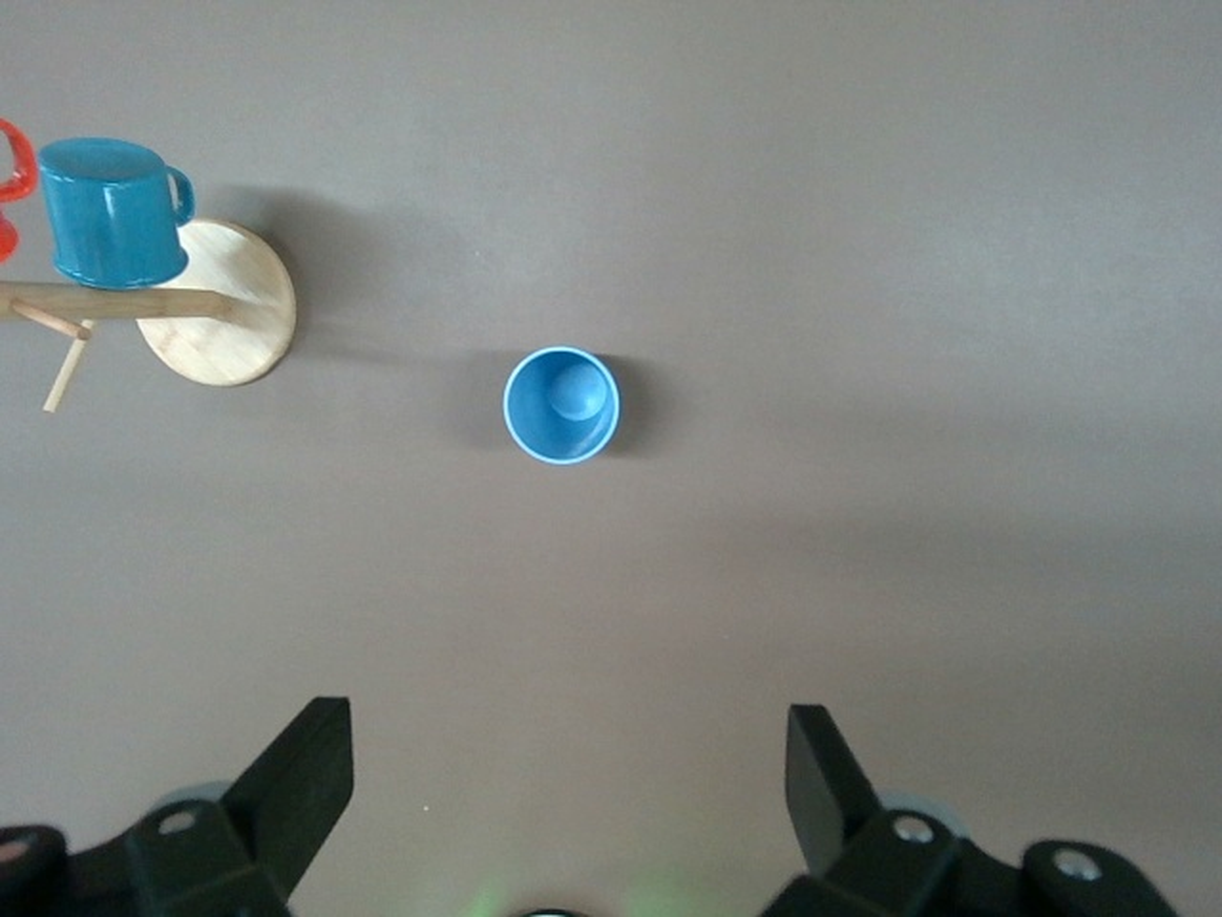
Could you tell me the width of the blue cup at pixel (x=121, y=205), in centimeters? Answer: 8.6 cm.
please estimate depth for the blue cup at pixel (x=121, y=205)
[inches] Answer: 17.3 in.
